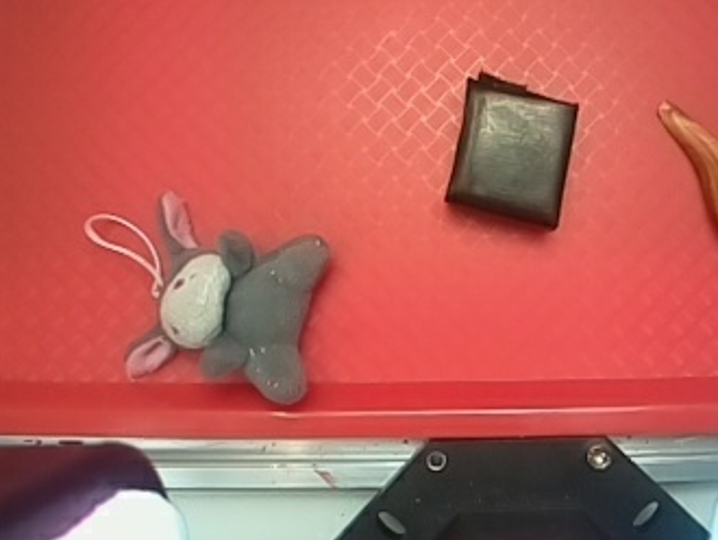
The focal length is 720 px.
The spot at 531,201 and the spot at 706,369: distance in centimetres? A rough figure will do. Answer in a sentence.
My estimate is 10 centimeters.
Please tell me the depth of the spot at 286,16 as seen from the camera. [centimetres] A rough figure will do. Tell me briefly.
29 centimeters or so.
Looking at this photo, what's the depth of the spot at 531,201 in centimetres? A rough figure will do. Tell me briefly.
26 centimeters, roughly.
